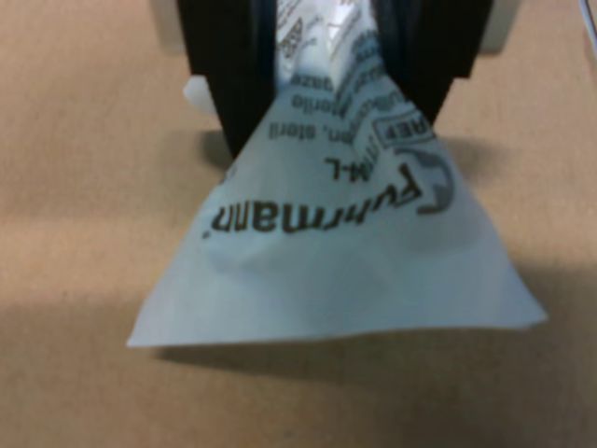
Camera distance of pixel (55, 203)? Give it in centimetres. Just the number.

13.3

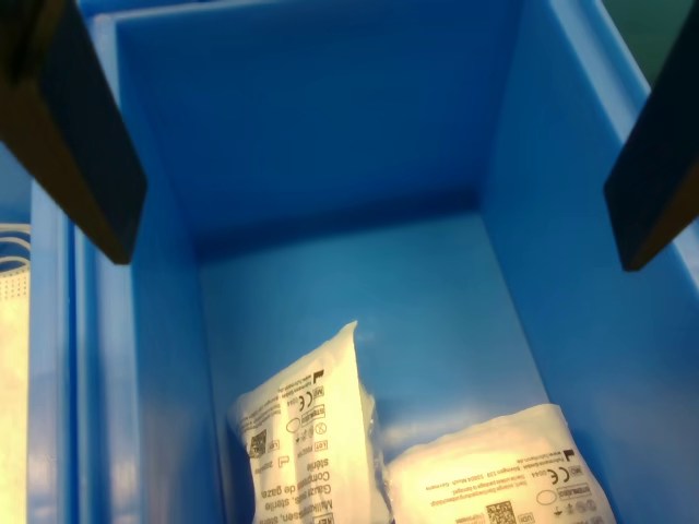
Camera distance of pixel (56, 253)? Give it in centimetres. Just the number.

15.8

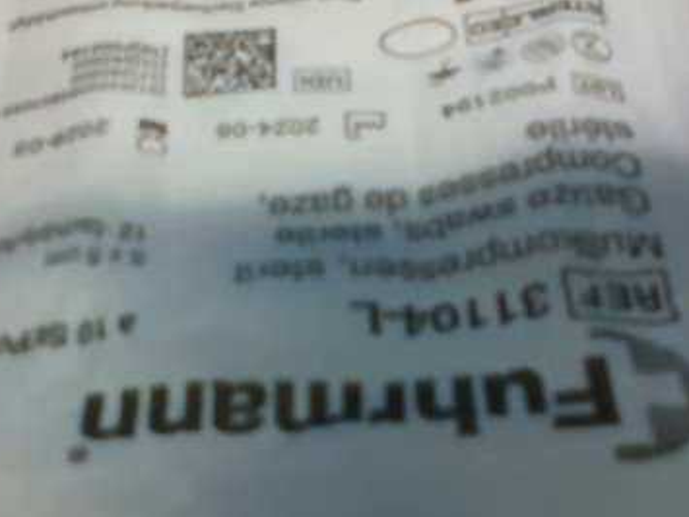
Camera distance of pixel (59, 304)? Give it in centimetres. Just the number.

8.3

